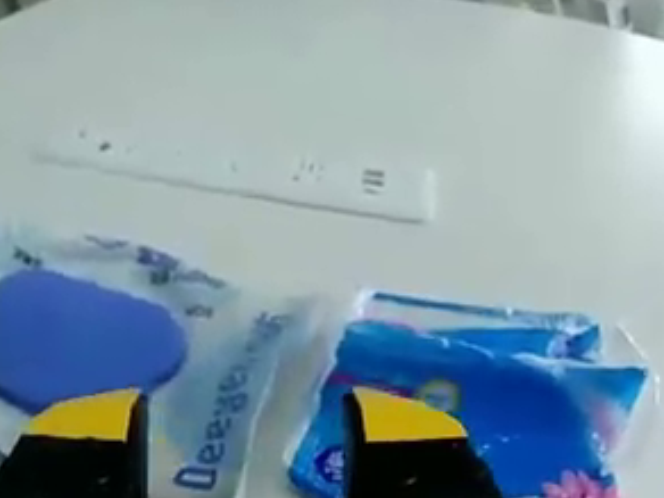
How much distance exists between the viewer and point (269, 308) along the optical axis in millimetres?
209

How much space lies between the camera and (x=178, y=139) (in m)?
0.337

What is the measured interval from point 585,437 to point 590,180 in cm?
22.3

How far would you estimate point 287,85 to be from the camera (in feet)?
1.373

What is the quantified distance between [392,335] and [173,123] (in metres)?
0.268

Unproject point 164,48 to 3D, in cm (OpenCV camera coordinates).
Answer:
(-18.7, -22.9, 49.2)

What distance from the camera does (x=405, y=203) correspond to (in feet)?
0.966

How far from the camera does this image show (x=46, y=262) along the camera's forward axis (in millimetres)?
225

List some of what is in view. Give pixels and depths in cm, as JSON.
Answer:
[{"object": "bright blue printed wrapper pack", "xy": [492, 399], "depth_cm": 17.5}, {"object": "white tabletop", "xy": [617, 126], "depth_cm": 39.7}, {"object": "long white power strip", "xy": [244, 169], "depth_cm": 31.3}]

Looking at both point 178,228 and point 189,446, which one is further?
point 178,228

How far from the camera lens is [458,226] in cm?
28.0

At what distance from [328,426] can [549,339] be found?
0.110 metres

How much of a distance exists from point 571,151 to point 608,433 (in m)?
0.260

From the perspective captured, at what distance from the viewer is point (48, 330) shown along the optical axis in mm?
189

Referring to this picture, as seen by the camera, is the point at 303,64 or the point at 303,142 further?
the point at 303,64

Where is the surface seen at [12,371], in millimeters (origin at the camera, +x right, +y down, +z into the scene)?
(-132, 58, 169)

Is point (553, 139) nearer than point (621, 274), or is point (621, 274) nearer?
point (621, 274)

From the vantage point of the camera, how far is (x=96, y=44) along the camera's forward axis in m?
0.513
